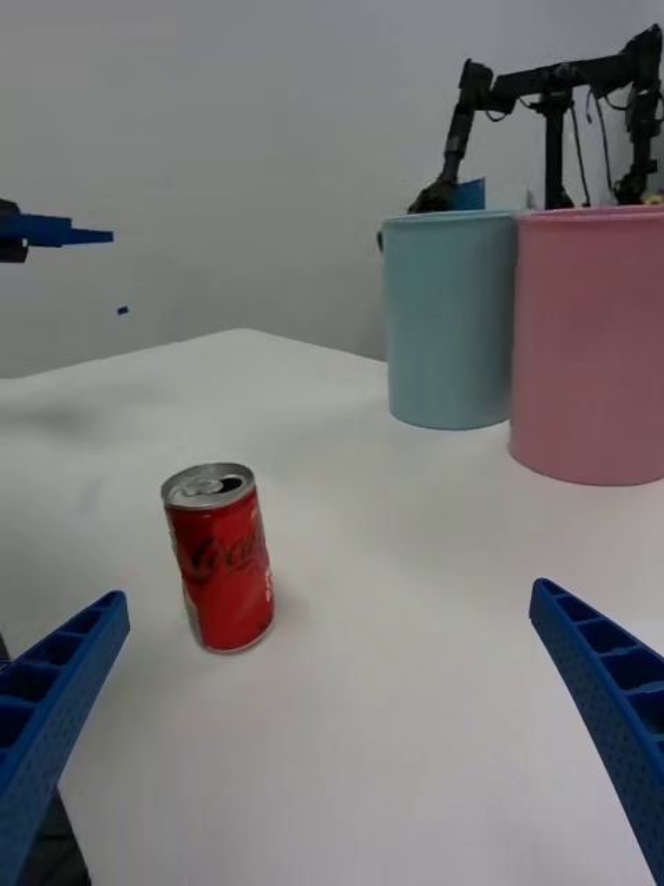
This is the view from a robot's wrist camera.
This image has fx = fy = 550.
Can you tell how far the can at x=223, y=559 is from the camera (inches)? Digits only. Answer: 11.6
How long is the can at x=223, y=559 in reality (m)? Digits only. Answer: 0.112
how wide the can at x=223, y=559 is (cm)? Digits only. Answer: 5.0
